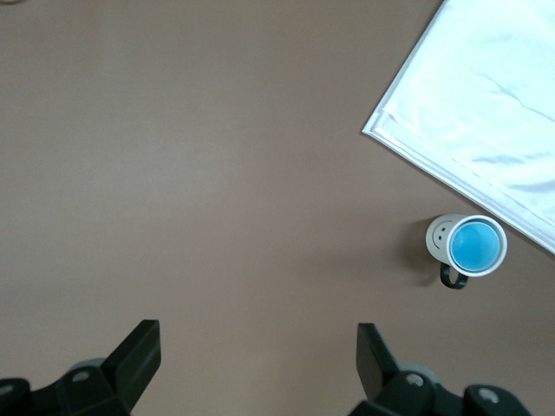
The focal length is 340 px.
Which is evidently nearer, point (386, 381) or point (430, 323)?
point (386, 381)

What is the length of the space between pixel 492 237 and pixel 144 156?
0.589 m

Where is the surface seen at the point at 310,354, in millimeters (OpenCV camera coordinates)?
(55, 264, 620)

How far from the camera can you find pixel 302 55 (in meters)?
0.579

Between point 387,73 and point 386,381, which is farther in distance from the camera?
point 387,73

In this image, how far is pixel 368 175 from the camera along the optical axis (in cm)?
60.1

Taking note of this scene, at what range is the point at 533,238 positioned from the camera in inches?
23.80

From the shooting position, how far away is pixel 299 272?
24.14 inches

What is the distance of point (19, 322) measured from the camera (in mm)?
592

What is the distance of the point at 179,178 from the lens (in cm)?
58.9

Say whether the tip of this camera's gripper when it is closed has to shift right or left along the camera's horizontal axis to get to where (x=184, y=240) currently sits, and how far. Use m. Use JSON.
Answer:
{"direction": "left", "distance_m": 0.160}

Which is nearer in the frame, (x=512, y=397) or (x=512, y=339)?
(x=512, y=397)

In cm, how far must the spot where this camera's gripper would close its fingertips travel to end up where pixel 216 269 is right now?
45.4

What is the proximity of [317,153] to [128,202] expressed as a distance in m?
0.343

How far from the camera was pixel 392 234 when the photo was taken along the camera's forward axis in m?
0.611

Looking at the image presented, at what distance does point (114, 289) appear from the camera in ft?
1.952

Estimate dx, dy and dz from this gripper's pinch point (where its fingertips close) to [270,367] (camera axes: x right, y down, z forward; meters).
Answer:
(-0.007, 0.226, 0.456)

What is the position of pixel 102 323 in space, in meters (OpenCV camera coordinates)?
(-0.318, 0.201, 0.597)

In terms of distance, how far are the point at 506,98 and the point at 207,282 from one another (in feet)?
2.041

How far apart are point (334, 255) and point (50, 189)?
0.513 m

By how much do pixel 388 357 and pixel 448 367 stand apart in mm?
617

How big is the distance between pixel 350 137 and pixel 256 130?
0.548 feet

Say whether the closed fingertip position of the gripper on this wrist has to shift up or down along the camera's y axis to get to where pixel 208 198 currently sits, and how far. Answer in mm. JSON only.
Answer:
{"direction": "up", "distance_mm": 85}

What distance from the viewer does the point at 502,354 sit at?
24.66 inches

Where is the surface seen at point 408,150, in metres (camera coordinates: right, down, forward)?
(0.228, -0.109, 0.594)
